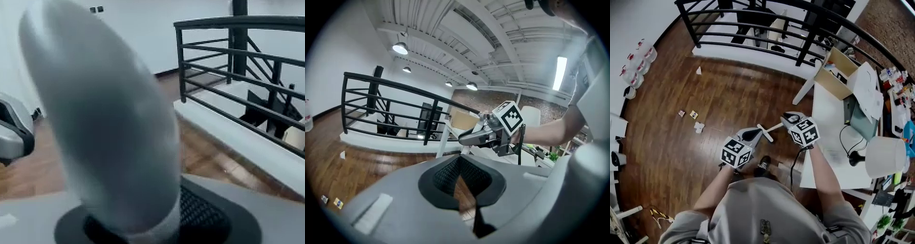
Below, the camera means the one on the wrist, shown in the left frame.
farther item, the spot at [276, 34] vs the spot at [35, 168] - the spot at [276, 34]
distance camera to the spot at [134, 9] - 2.16m
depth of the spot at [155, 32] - 2.51m
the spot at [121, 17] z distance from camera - 2.15m
